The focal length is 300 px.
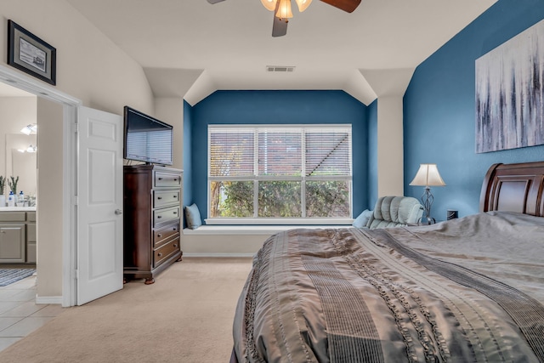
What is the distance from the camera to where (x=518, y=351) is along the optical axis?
2.48ft

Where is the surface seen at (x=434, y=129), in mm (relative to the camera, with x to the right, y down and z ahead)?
(1995, -635, 3631)

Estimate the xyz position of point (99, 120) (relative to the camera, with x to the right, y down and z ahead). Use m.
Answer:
(-1.74, -0.62, 2.99)

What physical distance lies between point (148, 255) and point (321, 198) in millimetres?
2897

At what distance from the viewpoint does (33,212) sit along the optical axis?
4.00 meters

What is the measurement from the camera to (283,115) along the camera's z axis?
5047 mm

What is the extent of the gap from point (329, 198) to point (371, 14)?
297 centimetres

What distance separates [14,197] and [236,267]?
3491 mm

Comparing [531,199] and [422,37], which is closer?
[531,199]

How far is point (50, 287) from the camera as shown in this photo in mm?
2885

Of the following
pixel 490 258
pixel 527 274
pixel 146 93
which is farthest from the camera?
pixel 146 93

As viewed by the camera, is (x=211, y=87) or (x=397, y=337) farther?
(x=211, y=87)

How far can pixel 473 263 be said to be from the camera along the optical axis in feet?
4.34

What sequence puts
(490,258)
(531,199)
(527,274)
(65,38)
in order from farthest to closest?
(65,38) > (531,199) > (490,258) > (527,274)

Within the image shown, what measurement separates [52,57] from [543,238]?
3.74m

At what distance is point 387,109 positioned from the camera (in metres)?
4.57

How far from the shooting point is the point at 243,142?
5098mm

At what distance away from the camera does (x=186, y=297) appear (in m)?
2.99

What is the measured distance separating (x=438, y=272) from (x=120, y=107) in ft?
12.1

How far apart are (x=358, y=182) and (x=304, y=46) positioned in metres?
2.49

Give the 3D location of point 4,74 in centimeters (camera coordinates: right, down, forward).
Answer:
(-188, -75, 208)

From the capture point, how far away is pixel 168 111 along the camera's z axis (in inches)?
181
